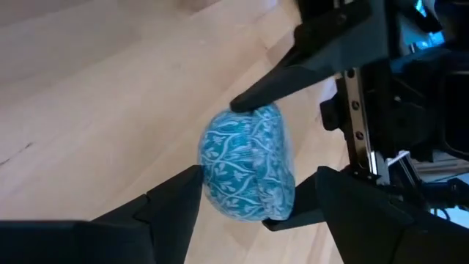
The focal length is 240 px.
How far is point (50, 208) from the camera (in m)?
0.158
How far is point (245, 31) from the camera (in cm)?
33.7
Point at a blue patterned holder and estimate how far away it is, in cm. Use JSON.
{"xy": [245, 152], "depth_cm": 10.4}
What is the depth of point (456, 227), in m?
0.055
